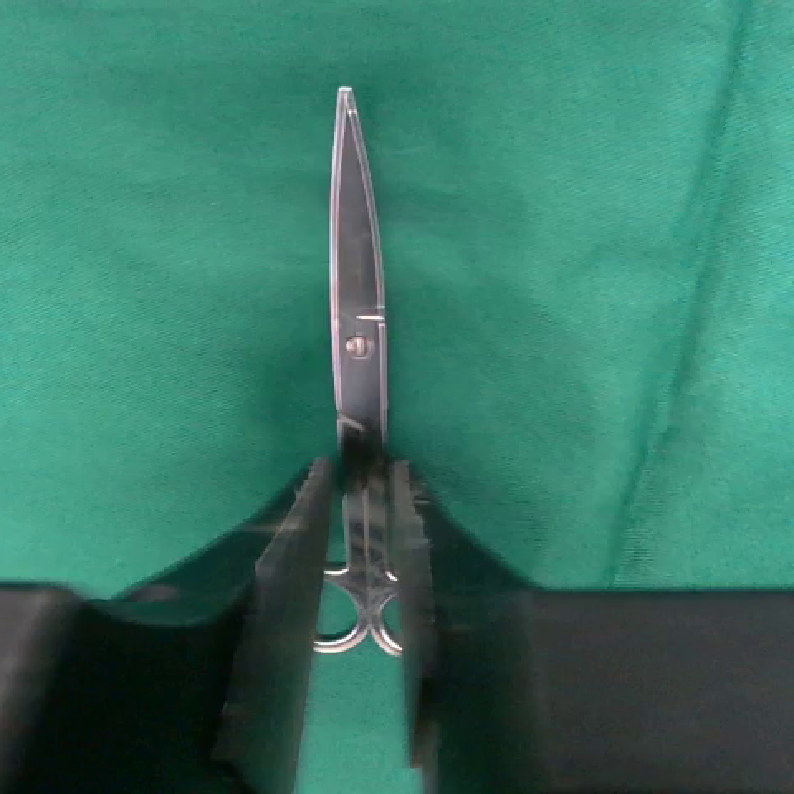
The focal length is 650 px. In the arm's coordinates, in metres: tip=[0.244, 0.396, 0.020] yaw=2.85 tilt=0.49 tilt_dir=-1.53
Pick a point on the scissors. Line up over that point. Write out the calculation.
Scissors: at (364, 578)
Where the gripper would land: (361, 478)
Offset right in the image ≈ 0.000 m
Offset up in the image ≈ -0.028 m
Image right, in the arm's axes = (cos(yaw), sin(yaw)) = (cos(2.85), sin(2.85)) = (-0.958, 0.287)
Image up, in the arm's axes = (-sin(yaw), cos(yaw)) = (-0.287, -0.958)
Move = offset right × image right + offset up × image up = 0.000 × (-0.958, 0.287) + (-0.028) × (-0.287, -0.958) = (0.008, 0.027) m
New position = tip + move = (0.244, 0.396) + (0.008, 0.027) = (0.252, 0.423) m
Distance to move = √(0.008² + 0.027²) = 0.028 m
Lined up to begin with (within 0.02 m)? 0.028 ≥ 0.02, so no
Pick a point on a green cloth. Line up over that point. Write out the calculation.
Green cloth: at (647, 205)
Where the gripper would land: (361, 478)
Offset right in the image ≈ 0.052 m
Offset up in the image ≈ 0.063 m
Image right, in the arm's axes = (cos(yaw), sin(yaw)) = (cos(2.85), sin(2.85)) = (-0.958, 0.287)
Image up, in the arm's axes = (-sin(yaw), cos(yaw)) = (-0.287, -0.958)
Move = offset right × image right + offset up × image up = 0.052 × (-0.958, 0.287) + 0.063 × (-0.287, -0.958) = (-0.068, -0.045) m
New position = tip + move = (0.244, 0.396) + (-0.068, -0.045) = (0.176, 0.351) m
Distance to move = √((-0.068)² + (-0.045)²) = 0.082 m
Lined up to begin with (within 0.02 m)? 0.082 ≥ 0.02, so no
